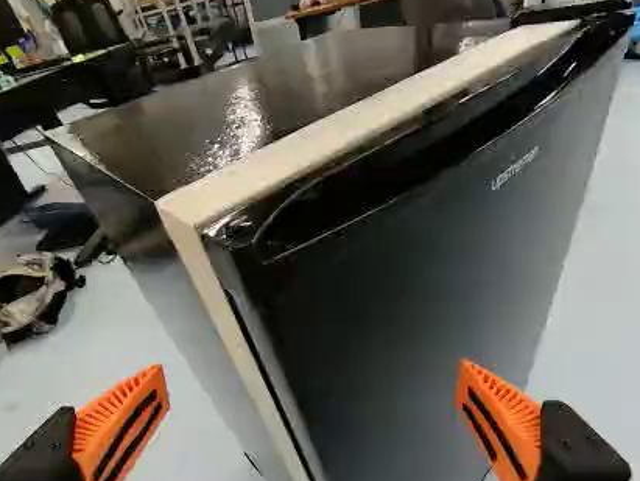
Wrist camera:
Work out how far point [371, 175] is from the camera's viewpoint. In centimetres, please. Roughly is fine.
approximately 20 centimetres
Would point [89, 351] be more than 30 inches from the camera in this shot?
yes
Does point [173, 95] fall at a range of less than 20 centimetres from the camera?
no
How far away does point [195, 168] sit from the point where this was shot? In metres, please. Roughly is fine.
approximately 0.23 metres
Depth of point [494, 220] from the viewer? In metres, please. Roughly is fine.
approximately 0.30 metres
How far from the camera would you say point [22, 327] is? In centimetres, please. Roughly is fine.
approximately 133 centimetres
